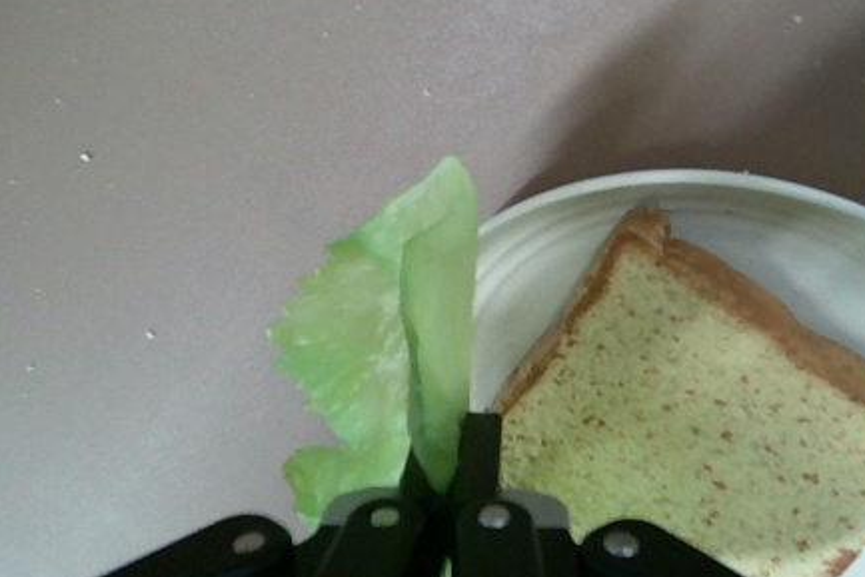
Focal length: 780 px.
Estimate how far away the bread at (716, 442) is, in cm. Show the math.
Actual span ≈ 10.0 cm
Opposite edges: (554, 328), (864, 547)
Span in pixels = √((864 - 554)² + (547 - 328)²) = 380 px
Distance = focal length × actual span / span in pixels = 780 × 10.0 / 380 = 20.5 cm
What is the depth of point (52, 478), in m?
0.36
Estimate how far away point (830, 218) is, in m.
0.20
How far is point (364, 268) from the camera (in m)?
0.16
